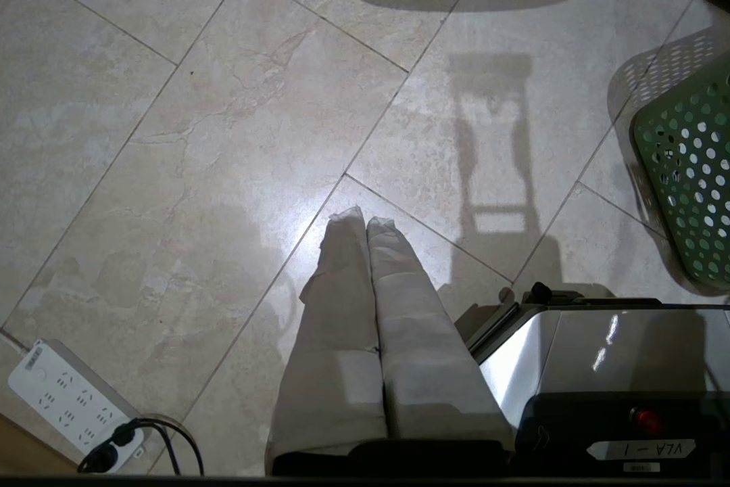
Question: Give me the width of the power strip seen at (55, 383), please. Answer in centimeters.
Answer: 9.9

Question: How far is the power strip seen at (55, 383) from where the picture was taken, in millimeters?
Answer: 684

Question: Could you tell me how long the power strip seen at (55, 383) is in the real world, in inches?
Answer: 7.2

